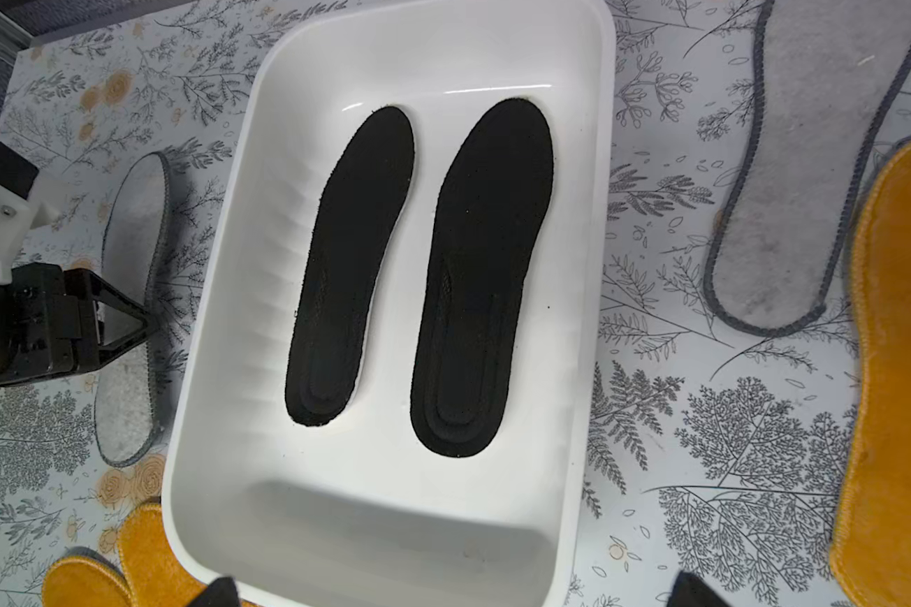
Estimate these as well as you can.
Consider two statements: the black insole at column 501, row 175 is to the right of the grey felt insole at column 845, row 9, and the black insole at column 501, row 175 is to the left of the grey felt insole at column 845, row 9. Which statement fails, the second claim or the first claim?
(A) the first claim
(B) the second claim
=> (A)
Project the centers of the grey felt insole at column 845, row 9 and the black insole at column 501, row 175 onto the image's horizontal axis. Which end of the resulting interval, right or left, comes from the grey felt insole at column 845, row 9?
(A) left
(B) right
=> (B)
After mirroring the image left-to-right, which would appear higher, the black insole at column 501, row 175 or the grey felt insole at column 845, row 9?
(A) the grey felt insole
(B) the black insole
=> (A)
